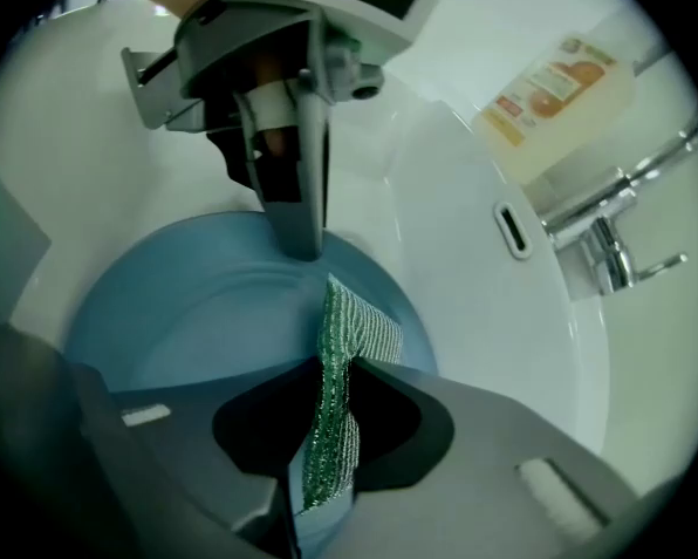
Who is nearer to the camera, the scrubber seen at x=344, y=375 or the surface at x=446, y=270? scrubber seen at x=344, y=375
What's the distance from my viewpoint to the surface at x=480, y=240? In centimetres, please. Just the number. 13.7
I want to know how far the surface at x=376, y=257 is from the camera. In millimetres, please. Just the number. 186
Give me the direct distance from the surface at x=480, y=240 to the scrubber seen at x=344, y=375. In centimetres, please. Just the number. 15.7
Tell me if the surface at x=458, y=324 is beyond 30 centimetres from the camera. No.
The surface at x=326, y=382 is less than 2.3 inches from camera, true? No.
